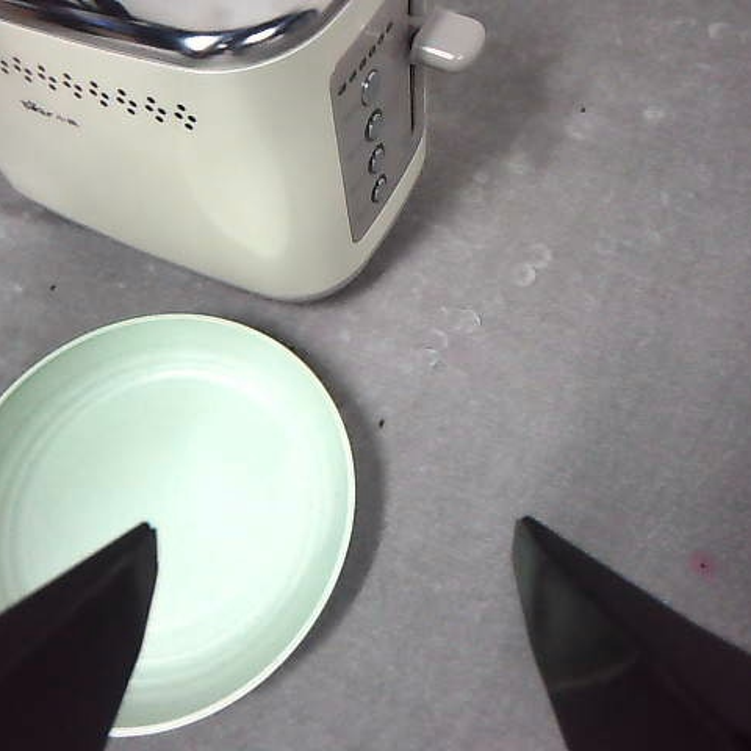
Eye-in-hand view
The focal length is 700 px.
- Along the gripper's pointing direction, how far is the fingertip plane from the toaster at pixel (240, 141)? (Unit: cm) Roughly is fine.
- 18cm.
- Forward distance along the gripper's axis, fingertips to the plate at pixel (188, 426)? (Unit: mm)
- 232mm.
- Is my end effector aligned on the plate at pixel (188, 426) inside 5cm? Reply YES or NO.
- NO.
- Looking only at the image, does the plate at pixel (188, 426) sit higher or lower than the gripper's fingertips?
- Higher.
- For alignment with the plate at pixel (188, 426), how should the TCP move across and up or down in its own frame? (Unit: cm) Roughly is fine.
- Left by 8cm and down by 9cm.
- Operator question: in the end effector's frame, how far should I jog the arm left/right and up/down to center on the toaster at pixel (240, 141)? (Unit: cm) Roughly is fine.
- Left by 4cm and up by 6cm.
